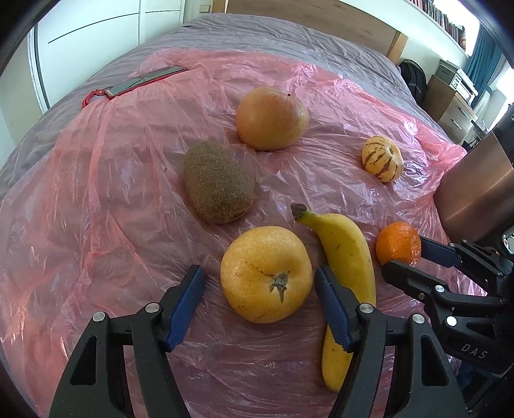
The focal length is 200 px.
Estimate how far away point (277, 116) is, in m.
0.16
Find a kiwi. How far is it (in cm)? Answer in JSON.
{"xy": [217, 186], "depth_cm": 12.7}
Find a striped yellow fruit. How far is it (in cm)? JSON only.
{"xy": [382, 157], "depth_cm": 16.8}
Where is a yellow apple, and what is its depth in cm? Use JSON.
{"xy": [266, 273], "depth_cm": 9.0}
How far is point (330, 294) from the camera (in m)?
0.09
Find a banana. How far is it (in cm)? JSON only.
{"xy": [345, 257], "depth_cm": 11.6}
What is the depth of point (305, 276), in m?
0.10
